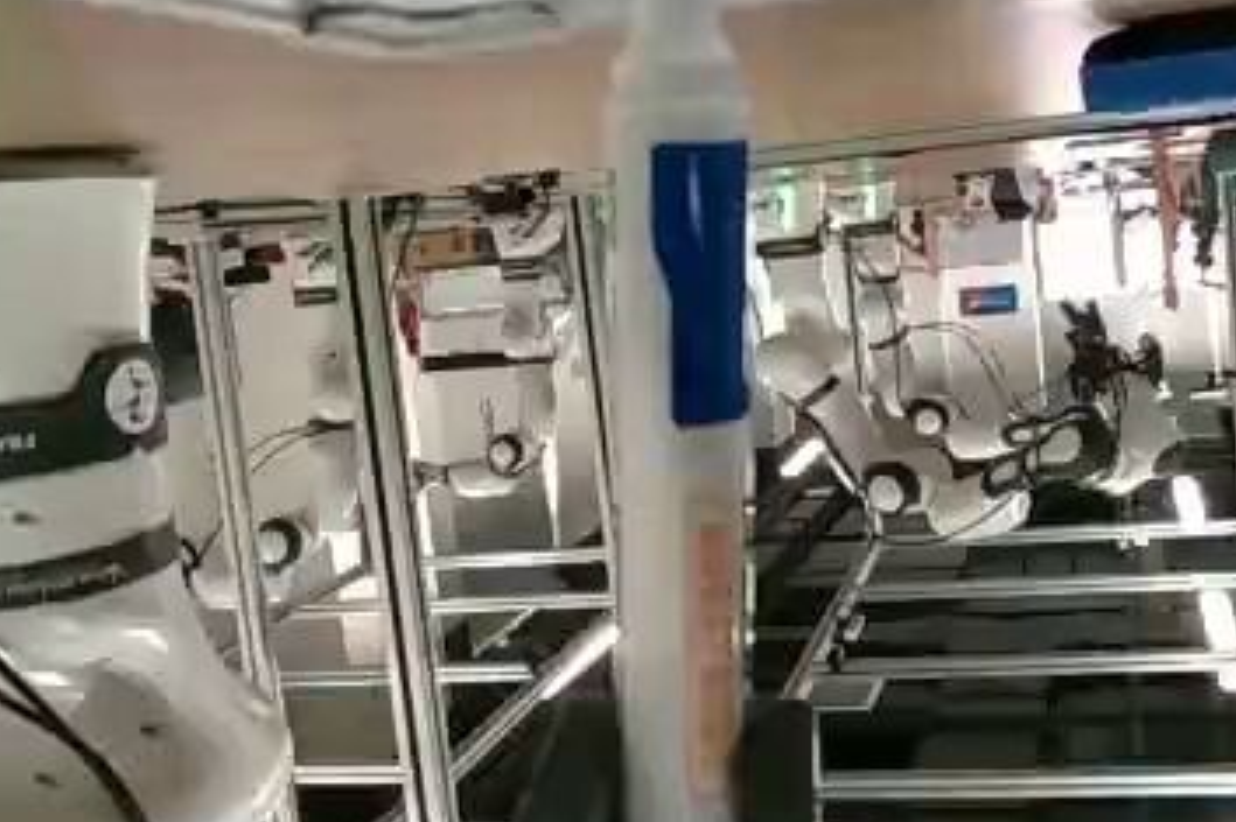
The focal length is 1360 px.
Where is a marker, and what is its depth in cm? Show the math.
Pixel: (677, 515)
Endpoints: (618, 461), (747, 461)
Span in pixels = 747 - 618 = 129 px
Real span: about 1.2 cm
Depth = focal length * real span / span in pixels = 1360 * 1.2 / 129 = 12.7 cm
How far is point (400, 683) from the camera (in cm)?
150.7
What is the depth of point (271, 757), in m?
0.759
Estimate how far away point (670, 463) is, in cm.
12.9
